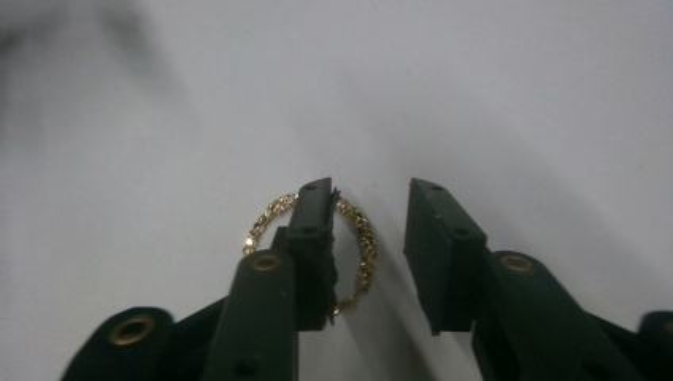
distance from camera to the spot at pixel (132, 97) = 16 cm
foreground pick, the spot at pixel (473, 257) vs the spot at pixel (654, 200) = The spot at pixel (473, 257)
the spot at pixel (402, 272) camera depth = 11 cm
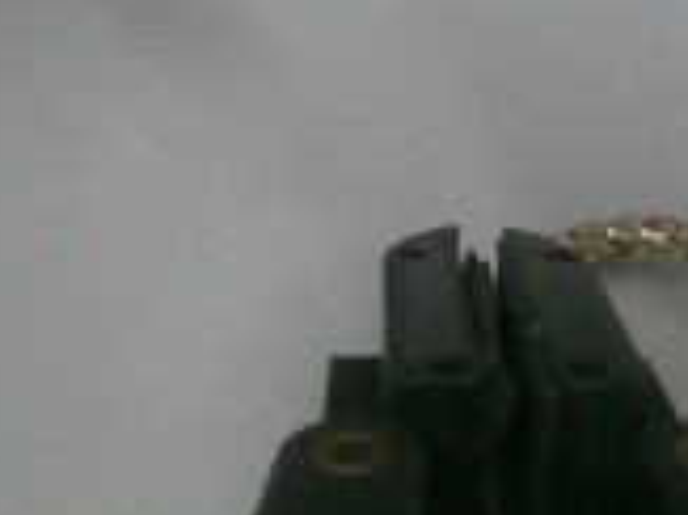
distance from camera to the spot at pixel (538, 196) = 13 cm
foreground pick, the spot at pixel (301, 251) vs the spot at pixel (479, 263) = The spot at pixel (479, 263)
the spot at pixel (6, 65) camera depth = 14 cm
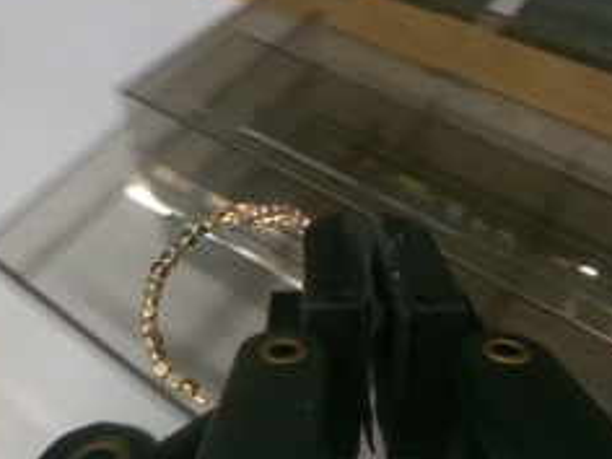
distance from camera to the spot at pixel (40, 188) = 32 cm
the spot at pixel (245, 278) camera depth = 28 cm
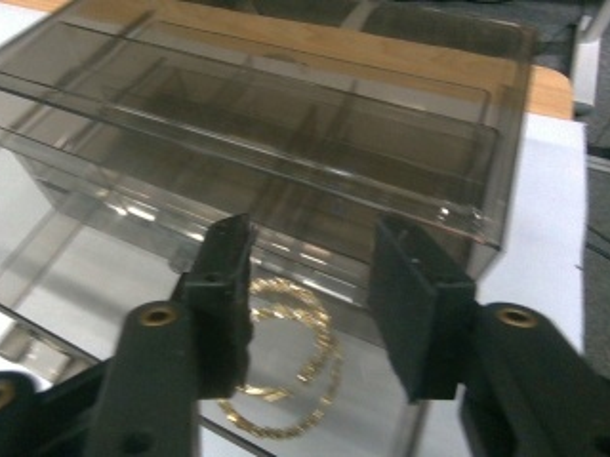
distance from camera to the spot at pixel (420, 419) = 20 cm
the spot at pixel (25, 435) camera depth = 5 cm
